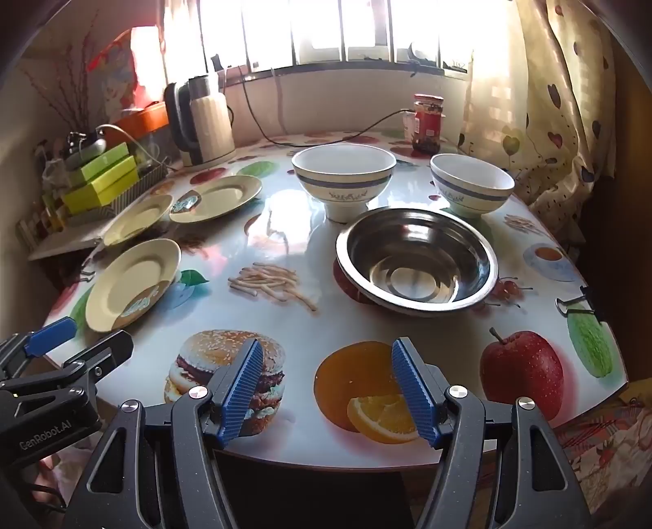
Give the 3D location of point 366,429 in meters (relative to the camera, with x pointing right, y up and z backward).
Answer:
(0.024, -0.090, -0.125)

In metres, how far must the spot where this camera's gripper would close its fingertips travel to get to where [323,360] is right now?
0.039

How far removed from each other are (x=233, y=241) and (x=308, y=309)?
5.39 inches

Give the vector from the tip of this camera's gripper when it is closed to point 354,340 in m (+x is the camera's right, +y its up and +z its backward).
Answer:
(0.019, -0.009, -0.042)

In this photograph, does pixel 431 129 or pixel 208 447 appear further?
pixel 431 129

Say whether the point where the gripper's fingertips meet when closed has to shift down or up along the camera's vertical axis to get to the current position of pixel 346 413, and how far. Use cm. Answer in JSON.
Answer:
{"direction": "down", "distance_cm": 4.6}

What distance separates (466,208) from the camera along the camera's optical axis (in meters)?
0.250

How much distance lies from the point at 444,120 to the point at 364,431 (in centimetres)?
80.3

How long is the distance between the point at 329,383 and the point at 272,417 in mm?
42

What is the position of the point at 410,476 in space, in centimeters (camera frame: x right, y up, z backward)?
(5.0, -11.9, -10.5)

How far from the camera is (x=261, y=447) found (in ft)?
0.392

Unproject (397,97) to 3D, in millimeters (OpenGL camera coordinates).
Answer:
(209, 515, -564)

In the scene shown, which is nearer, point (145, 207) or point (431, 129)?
point (145, 207)

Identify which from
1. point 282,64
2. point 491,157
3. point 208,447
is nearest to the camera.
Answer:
point 208,447

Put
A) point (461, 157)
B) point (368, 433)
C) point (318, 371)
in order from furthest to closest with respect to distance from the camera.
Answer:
point (461, 157)
point (318, 371)
point (368, 433)

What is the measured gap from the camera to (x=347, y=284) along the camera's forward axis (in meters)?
0.212

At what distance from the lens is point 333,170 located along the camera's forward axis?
28.5 cm

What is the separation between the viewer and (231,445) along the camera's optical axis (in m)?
0.120

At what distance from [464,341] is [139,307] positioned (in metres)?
0.291

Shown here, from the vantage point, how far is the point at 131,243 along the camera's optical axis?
0.999 ft

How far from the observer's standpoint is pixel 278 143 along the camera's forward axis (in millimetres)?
588

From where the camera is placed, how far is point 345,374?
0.153 metres

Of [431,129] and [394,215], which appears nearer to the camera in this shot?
[394,215]

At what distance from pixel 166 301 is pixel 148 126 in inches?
24.17

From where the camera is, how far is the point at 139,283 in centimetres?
23.0

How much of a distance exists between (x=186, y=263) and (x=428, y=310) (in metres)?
0.250

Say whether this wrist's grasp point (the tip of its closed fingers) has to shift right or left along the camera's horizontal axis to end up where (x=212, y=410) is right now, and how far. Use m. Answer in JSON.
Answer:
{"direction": "left", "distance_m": 0.038}
